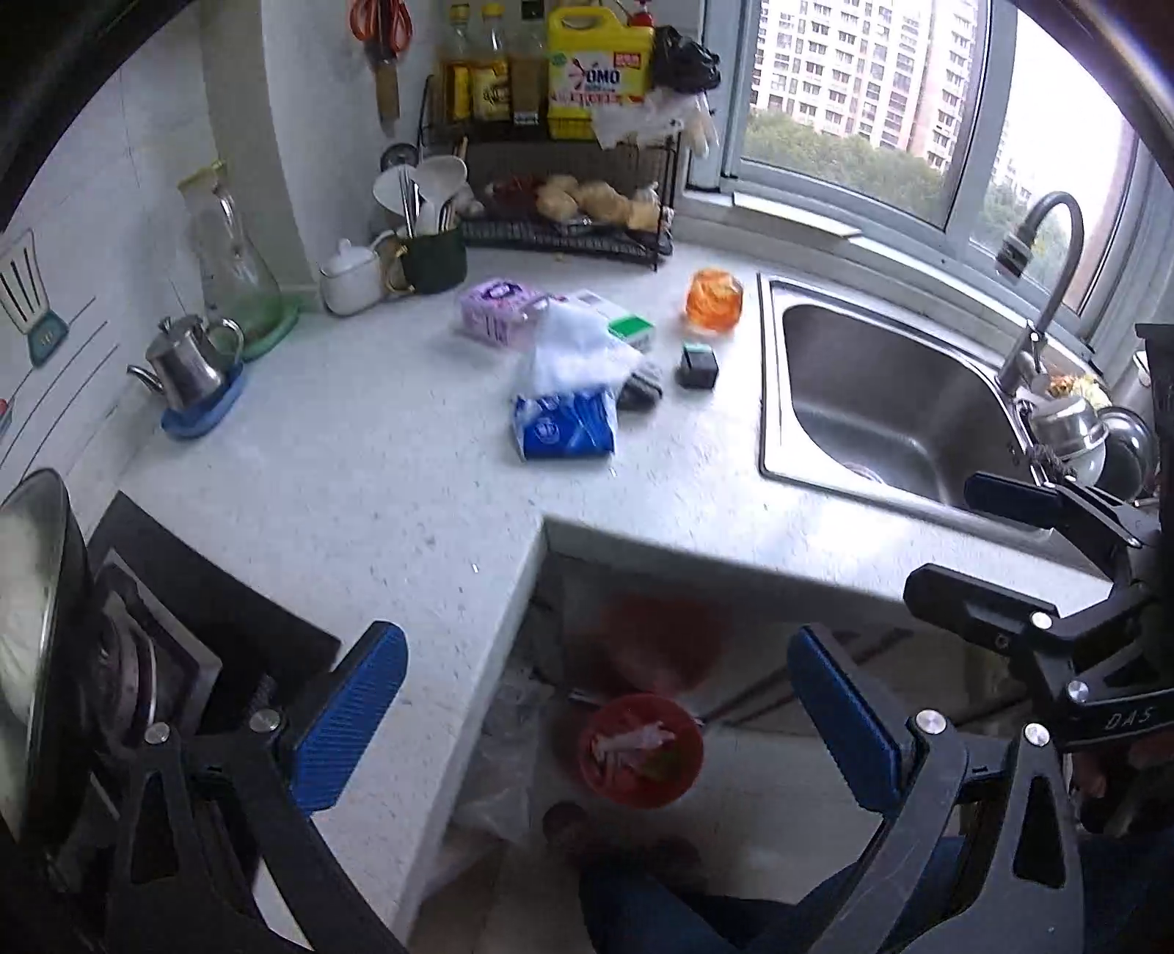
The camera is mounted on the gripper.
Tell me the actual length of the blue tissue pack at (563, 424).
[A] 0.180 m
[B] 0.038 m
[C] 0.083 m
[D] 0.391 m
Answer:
C
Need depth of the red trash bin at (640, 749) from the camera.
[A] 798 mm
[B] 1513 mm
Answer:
A
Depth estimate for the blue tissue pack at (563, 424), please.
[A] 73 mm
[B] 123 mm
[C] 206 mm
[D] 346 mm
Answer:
D
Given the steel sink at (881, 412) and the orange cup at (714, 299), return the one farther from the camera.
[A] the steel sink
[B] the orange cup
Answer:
A
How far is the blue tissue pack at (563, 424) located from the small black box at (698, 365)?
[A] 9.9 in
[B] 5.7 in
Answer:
B
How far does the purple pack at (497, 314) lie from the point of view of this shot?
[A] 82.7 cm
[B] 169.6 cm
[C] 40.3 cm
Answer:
C
